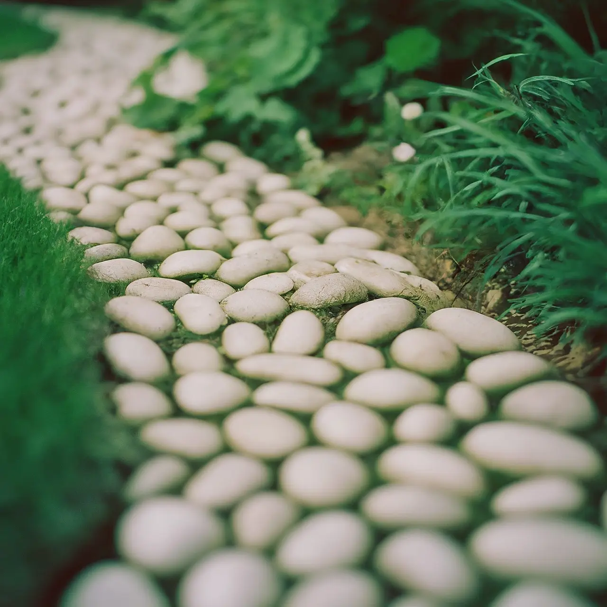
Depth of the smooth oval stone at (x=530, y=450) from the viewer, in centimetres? 60.3cm.
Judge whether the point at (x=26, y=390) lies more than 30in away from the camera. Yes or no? No.
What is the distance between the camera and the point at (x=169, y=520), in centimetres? 56.2cm.
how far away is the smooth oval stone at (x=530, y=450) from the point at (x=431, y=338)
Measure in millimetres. 145mm.
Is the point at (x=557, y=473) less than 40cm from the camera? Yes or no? No.
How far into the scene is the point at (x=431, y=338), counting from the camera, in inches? 28.2in.
